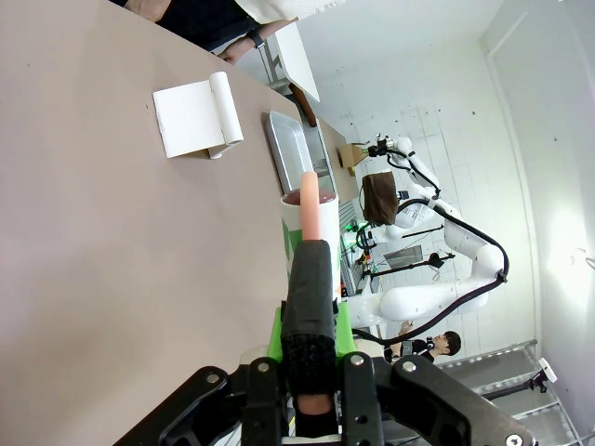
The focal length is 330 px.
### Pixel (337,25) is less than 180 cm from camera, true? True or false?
False

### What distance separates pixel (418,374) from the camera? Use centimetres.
10 cm from the camera.

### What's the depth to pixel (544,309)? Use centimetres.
About 333 cm.

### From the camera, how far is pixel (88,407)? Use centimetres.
It's roughly 24 cm from the lens.

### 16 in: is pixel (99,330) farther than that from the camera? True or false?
False

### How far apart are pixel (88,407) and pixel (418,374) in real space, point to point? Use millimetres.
approx 291 mm

